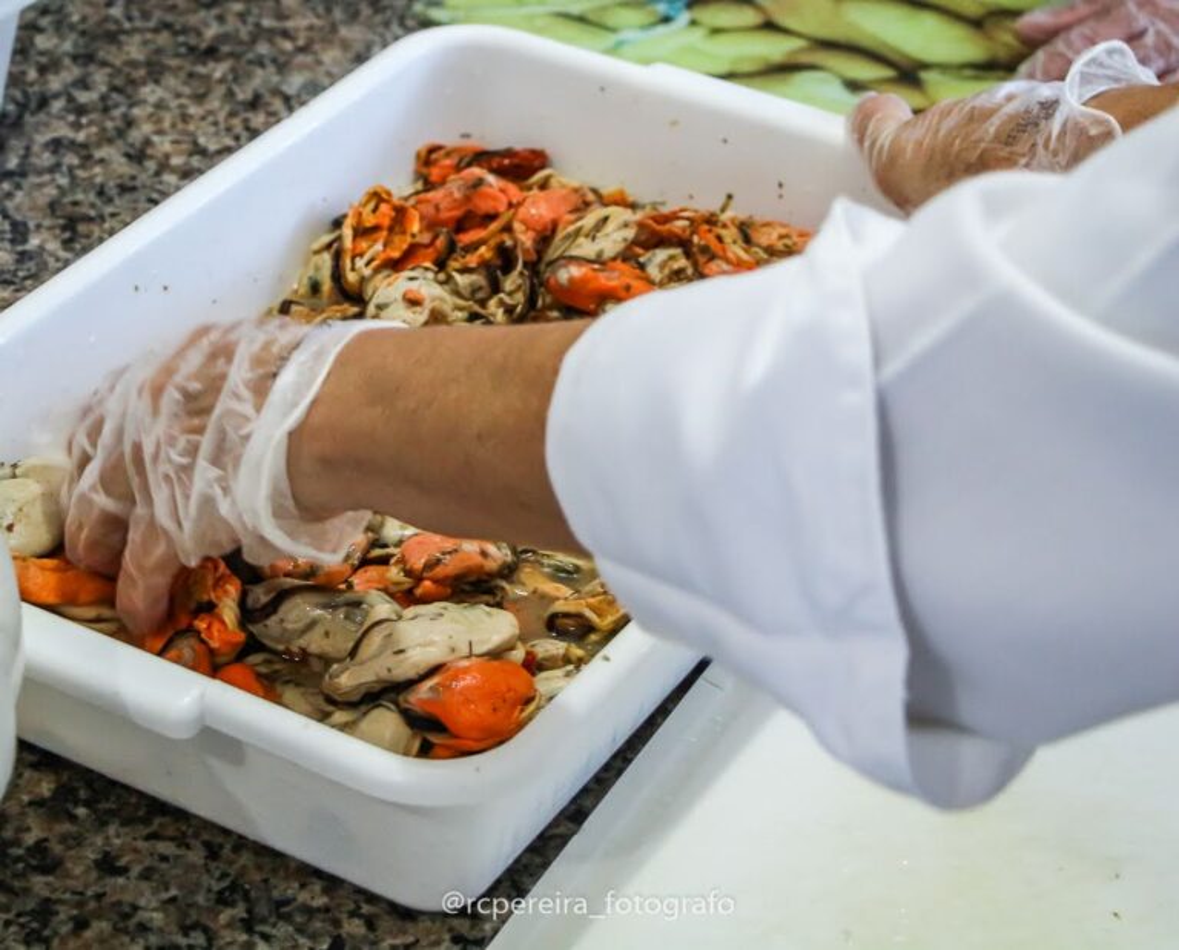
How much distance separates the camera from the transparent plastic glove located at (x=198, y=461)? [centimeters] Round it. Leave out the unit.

100

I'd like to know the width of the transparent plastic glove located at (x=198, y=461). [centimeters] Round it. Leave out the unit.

14

